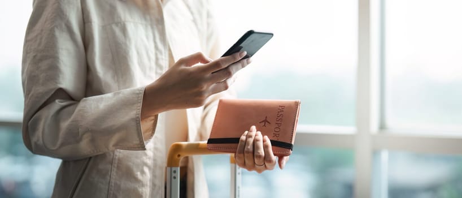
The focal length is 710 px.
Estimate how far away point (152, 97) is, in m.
1.124
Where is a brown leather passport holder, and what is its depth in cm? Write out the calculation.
Pixel: (258, 117)
Edges: (212, 126), (297, 120)
Span in pixels = √((297 - 212)² + (126 - 120)²) = 85 px
Physical span ≈ 14.2 cm
Depth = focal length · physical span / span in pixels = 710 · 14.2 / 85 = 118.6 cm
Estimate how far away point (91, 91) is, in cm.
121.5
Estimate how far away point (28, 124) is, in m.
1.180
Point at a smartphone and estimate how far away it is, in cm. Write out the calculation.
Pixel: (249, 43)
Edges: (221, 56), (272, 33)
Span in pixels = √((272 - 221)² + (56 - 33)²) = 56 px
Physical span ≈ 8.5 cm
Depth = focal length · physical span / span in pixels = 710 · 8.5 / 56 = 107.8 cm
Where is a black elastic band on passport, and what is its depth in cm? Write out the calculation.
Pixel: (237, 141)
Edges: (209, 140), (292, 145)
Span in pixels = √((292 - 209)² + (145 - 140)²) = 83 px
Physical span ≈ 13.8 cm
Depth = focal length · physical span / span in pixels = 710 · 13.8 / 83 = 118.0 cm
